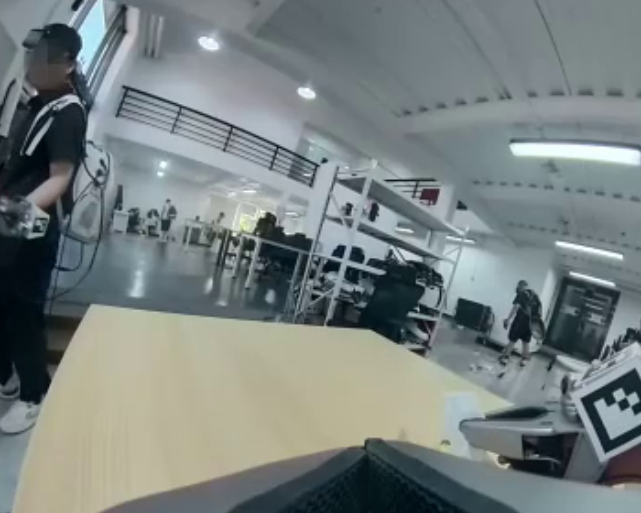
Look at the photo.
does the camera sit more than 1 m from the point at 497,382 yes
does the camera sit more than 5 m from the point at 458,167 no
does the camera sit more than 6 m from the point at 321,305 no
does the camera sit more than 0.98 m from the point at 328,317 yes
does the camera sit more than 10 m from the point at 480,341 no
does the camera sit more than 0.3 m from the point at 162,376 yes
